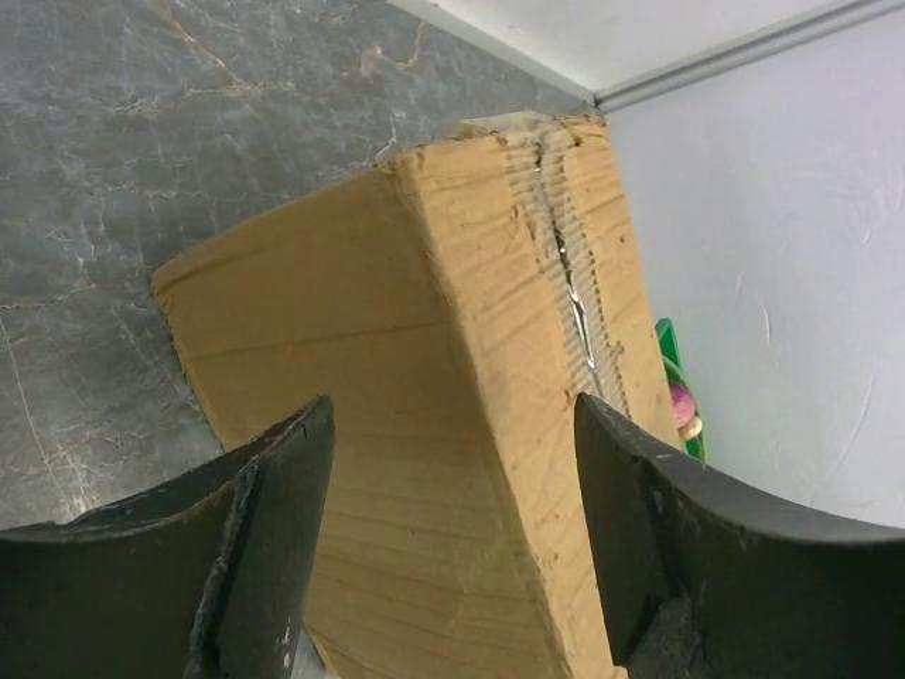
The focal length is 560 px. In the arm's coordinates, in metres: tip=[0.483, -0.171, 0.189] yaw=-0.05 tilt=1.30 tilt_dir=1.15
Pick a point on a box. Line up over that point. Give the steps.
Box: pixel (454, 290)
Where the gripper would land: (155, 443)
Offset right in the image ~ -0.002 m
Offset up in the image ~ 0.034 m
Image right, in the arm's axes = (cos(yaw), sin(yaw)) = (cos(-0.05), sin(-0.05)) = (0.999, -0.050)
Image up, in the arm's axes = (-sin(yaw), cos(yaw)) = (0.050, 0.999)
Move = offset right * image right + offset up * image up = -0.002 * (0.999, -0.050) + 0.034 * (0.050, 0.999) = (0.000, 0.034) m
Goal = tip + move = (0.483, -0.171) + (0.000, 0.034) = (0.483, -0.137) m
Distance to move = sqrt(0.000**2 + 0.034**2) = 0.034 m
Lined up already (within 0.02 m)? 0.034 >= 0.02, so no
